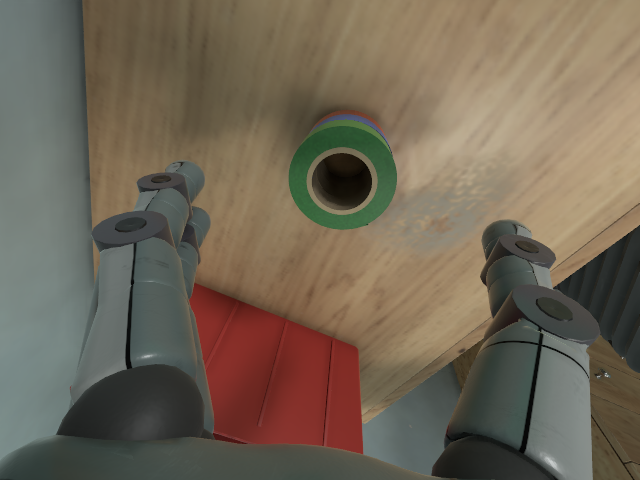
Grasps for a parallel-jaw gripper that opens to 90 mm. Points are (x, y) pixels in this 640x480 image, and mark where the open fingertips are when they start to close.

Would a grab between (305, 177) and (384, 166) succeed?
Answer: No

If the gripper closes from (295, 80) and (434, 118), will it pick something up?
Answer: No

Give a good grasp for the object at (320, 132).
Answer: [[282, 159], [406, 173]]

